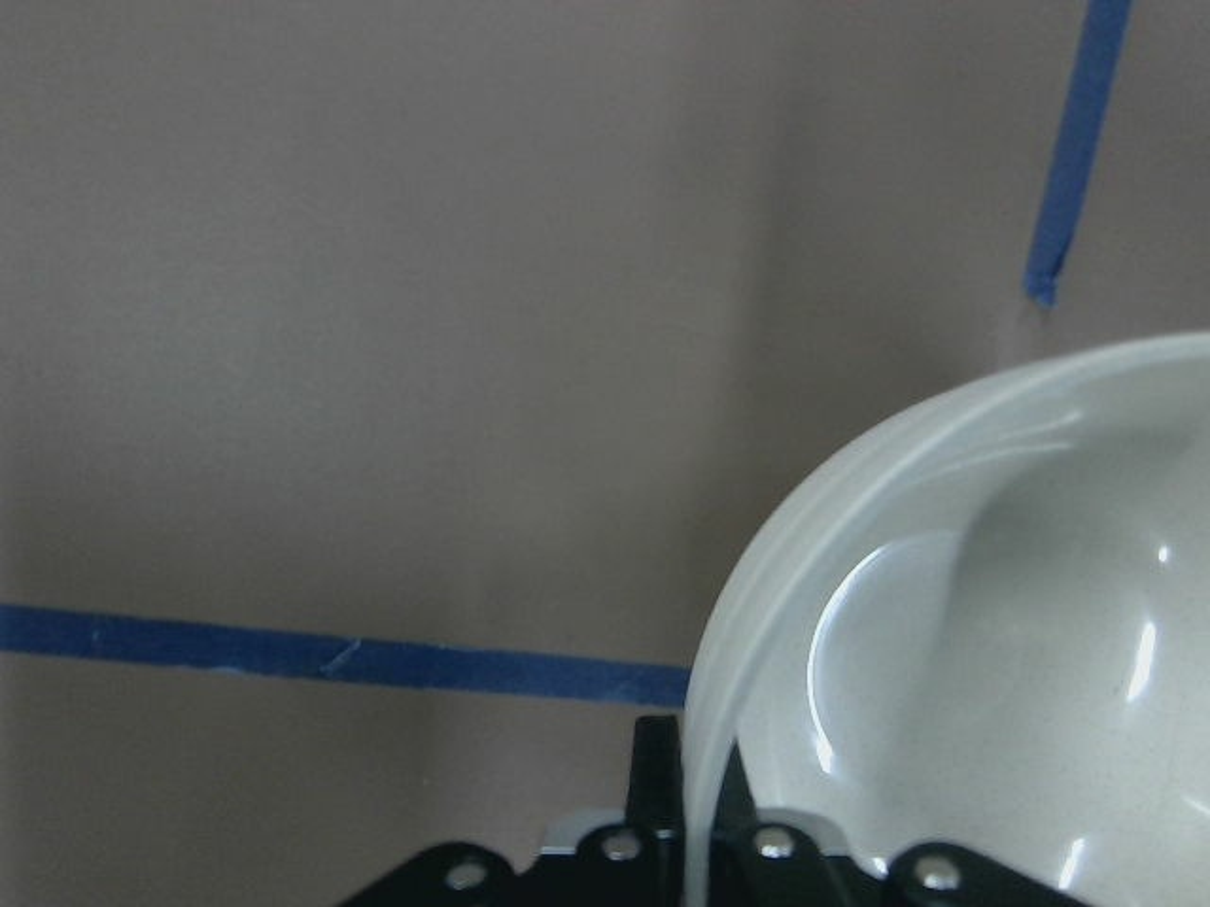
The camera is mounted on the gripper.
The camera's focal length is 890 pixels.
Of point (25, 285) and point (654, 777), point (654, 777) is higher.
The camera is 19.5 cm above the tabletop.
